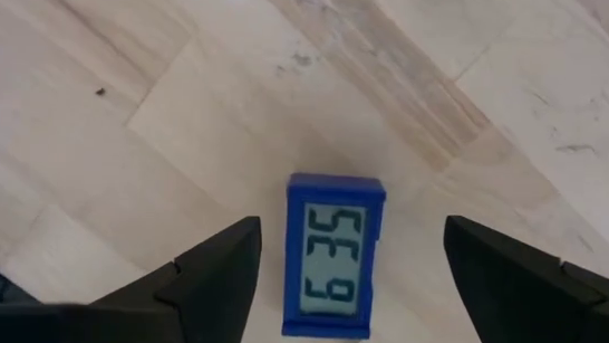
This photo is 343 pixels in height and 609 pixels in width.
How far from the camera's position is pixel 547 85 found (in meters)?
0.128

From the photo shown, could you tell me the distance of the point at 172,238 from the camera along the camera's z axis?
5.98 inches

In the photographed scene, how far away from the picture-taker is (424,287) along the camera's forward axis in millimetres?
153

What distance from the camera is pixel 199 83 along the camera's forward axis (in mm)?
134

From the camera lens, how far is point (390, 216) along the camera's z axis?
0.145m

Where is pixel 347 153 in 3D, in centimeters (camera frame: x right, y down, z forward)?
(1.7, -0.7, 13.9)

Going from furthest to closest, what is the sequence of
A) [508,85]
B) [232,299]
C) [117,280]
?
1. [117,280]
2. [508,85]
3. [232,299]

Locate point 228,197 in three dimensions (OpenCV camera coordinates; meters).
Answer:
(-0.030, 0.010, 0.145)

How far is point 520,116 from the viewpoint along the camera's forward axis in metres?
0.132

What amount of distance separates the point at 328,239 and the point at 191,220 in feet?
0.191

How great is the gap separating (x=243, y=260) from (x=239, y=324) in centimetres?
1.5

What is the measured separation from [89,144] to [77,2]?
5.1cm

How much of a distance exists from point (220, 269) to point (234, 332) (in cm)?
2.0

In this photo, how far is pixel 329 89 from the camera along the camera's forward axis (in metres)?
0.133

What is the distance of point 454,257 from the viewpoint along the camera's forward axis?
98 mm

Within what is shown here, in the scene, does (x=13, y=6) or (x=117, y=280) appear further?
(x=117, y=280)

